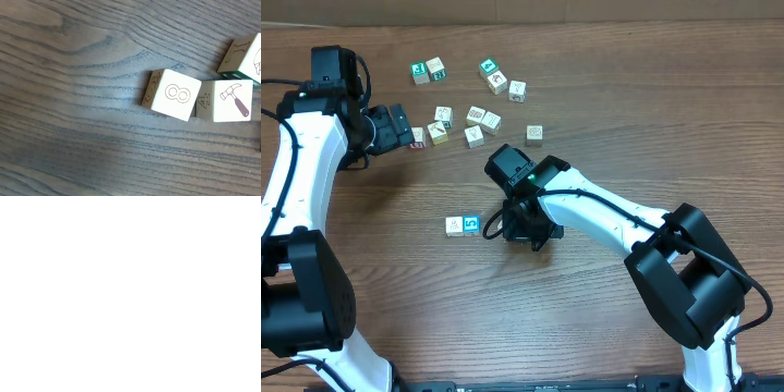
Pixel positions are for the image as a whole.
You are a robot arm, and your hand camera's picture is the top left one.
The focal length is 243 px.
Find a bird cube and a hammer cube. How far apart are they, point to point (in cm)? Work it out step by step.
Bird cube: pixel (259, 58), depth ≈ 17.2 cm
Hammer cube: pixel (233, 100), depth ≈ 17.4 cm
Offset across the image ≈ 3.5 cm
Depth offset = 17.4 − 17.2 = 0.2 cm
Straight-line distance = √(offset across the image² + depth offset²) = √(3.5² + 0.2²) = 3.5 cm
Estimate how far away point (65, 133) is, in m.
0.194
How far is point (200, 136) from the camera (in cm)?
20.7
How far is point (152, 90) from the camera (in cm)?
17.5
